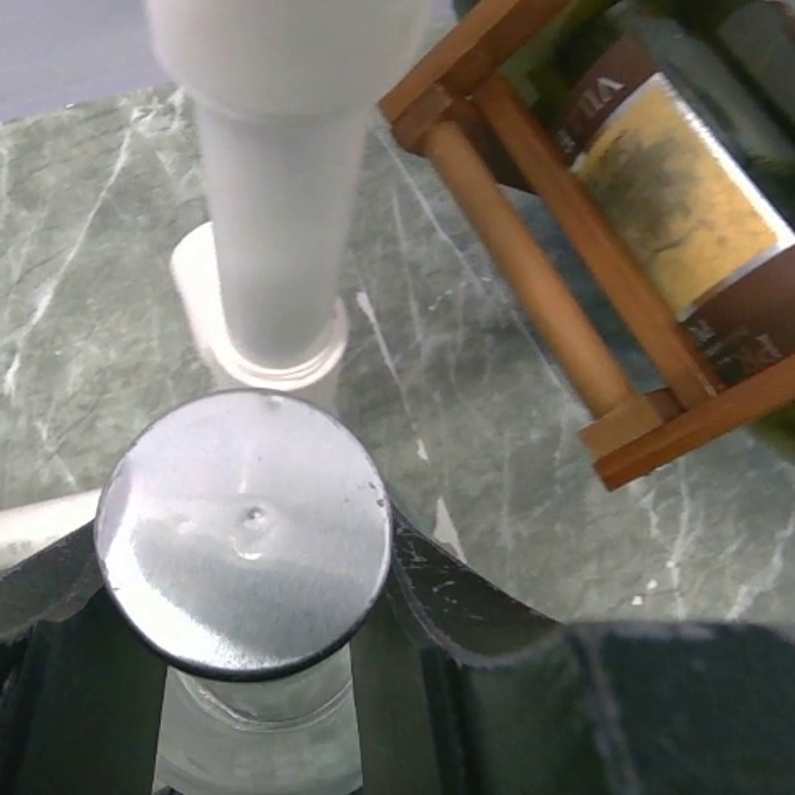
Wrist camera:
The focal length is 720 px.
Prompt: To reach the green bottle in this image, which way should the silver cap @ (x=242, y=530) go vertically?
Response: up

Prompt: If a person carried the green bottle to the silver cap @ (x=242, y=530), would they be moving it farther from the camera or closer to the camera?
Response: closer

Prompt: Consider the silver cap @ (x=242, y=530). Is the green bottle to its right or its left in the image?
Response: right

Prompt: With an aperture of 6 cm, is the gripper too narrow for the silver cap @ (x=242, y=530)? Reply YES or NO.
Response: NO

